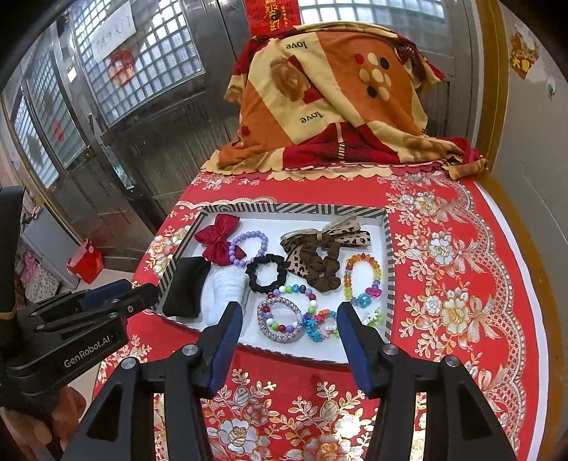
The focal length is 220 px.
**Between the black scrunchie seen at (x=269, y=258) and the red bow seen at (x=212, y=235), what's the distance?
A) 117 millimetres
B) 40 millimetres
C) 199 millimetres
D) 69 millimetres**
A)

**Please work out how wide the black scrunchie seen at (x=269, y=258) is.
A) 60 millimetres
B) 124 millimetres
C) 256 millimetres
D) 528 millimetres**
A)

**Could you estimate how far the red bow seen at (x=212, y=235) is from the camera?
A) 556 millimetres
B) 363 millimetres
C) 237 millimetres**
B)

